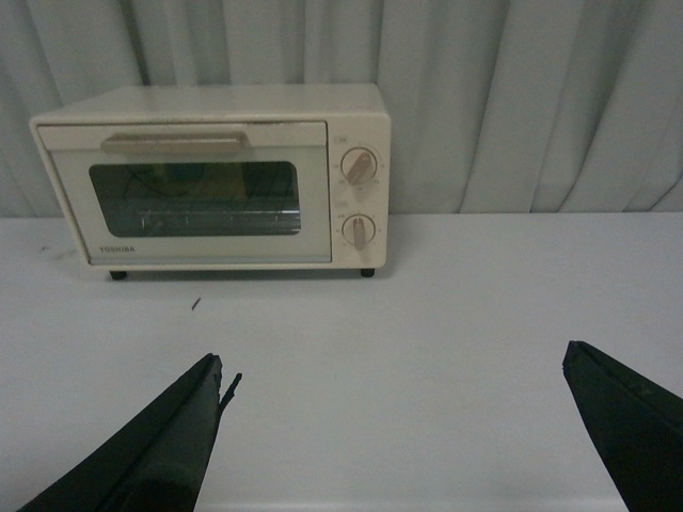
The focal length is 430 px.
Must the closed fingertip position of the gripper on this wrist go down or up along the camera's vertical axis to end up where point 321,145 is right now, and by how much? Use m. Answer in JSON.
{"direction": "up", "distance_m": 0.144}

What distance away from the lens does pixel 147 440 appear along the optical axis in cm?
7.1

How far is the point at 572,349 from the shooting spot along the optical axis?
0.10 meters

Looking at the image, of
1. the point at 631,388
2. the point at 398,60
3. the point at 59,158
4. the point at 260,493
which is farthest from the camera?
the point at 398,60

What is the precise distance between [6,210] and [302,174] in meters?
0.56

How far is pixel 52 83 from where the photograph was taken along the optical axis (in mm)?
593

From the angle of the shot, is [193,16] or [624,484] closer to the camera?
[624,484]

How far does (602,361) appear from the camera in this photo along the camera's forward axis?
88 mm

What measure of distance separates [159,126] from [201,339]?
0.753ft

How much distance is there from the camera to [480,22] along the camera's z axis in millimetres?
553

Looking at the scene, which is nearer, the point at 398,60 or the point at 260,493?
the point at 260,493

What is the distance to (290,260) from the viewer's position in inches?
20.41

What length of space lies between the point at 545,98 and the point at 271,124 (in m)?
0.40

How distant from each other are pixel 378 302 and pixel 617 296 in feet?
1.03

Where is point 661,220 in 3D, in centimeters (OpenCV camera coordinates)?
(54.6, -7.0, 72.1)

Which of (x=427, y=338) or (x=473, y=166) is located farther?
(x=473, y=166)

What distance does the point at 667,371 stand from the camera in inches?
17.07

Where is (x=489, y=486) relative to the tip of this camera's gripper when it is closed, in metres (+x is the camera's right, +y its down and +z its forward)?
(0.106, 0.153, 0.227)

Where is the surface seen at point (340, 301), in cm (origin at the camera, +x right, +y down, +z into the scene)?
(-0.2, 5.0, 52.5)

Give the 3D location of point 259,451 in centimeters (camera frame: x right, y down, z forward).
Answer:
(-6.9, 16.0, 35.4)

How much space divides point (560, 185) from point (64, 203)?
70.1 cm

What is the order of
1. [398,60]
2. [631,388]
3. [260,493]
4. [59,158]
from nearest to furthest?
[631,388] < [260,493] < [59,158] < [398,60]

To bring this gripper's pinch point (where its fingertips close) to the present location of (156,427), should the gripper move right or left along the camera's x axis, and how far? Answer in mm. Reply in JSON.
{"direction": "left", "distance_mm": 40}

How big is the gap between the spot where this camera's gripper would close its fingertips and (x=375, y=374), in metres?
0.34

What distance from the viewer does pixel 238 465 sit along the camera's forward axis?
34.4cm

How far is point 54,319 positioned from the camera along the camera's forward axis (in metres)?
0.50

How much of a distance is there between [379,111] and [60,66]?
449 mm
